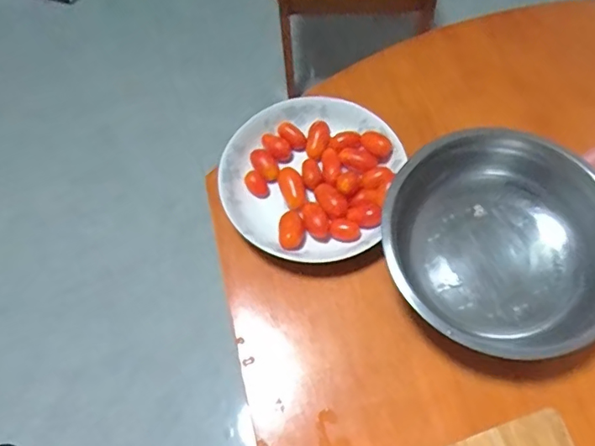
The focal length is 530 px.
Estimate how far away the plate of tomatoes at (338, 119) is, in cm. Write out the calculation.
Endpoints: (218, 163), (406, 162)
True size: about 19.7 cm
Apparent size = sqrt((406 - 218)^2 + (163 - 162)^2) = 188 px
Distance from the camera = focal length * true size / apparent size = 530 * 19.7 / 188 = 55.5 cm
